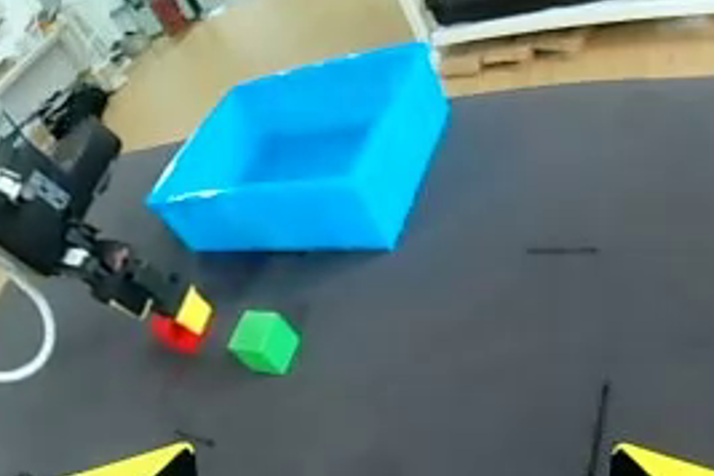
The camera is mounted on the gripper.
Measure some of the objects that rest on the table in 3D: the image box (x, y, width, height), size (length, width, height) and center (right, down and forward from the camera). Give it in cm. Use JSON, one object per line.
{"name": "green cube", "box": [227, 310, 73, 64], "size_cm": [3.3, 3.2, 2.8], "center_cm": [-6.1, 7.3, 37.3]}

